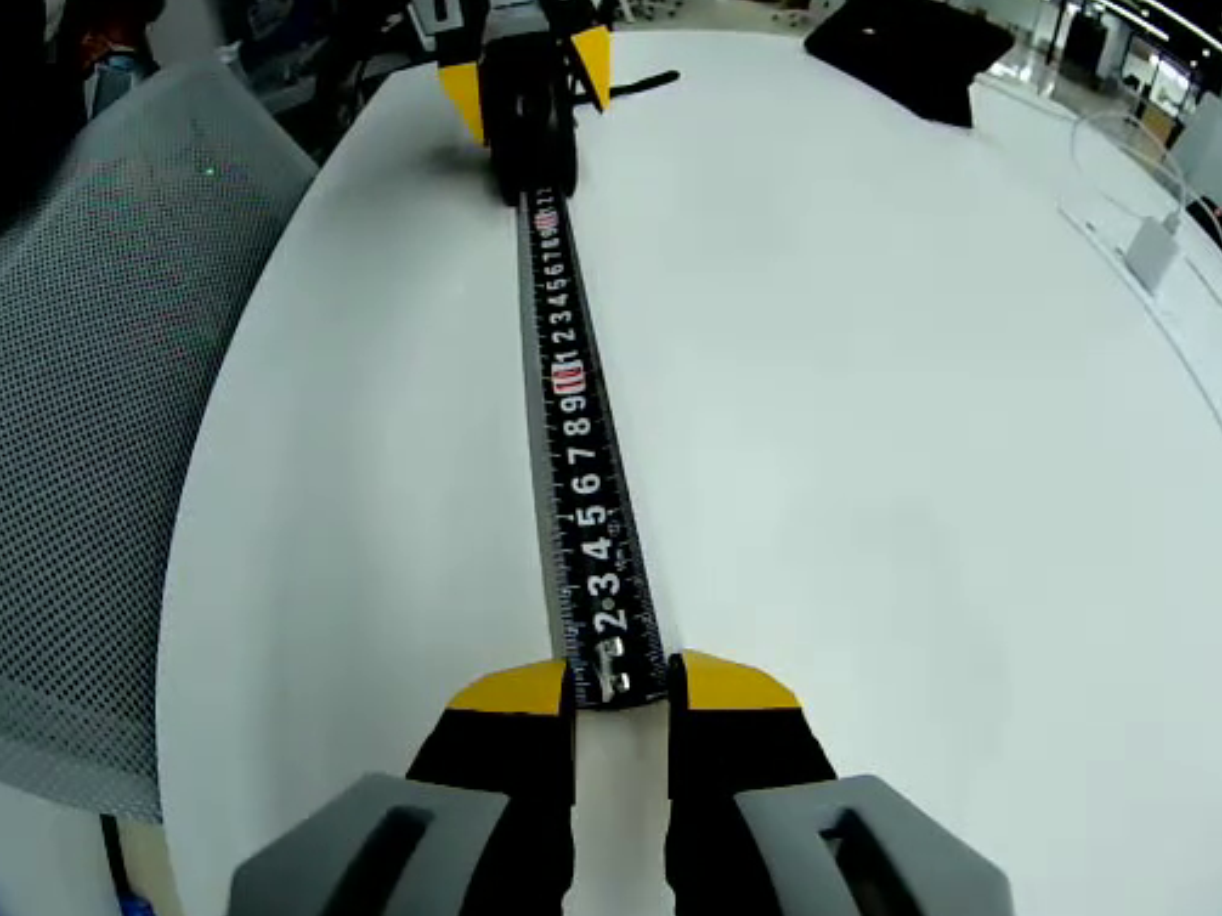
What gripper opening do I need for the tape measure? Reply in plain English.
Something like 25 mm.
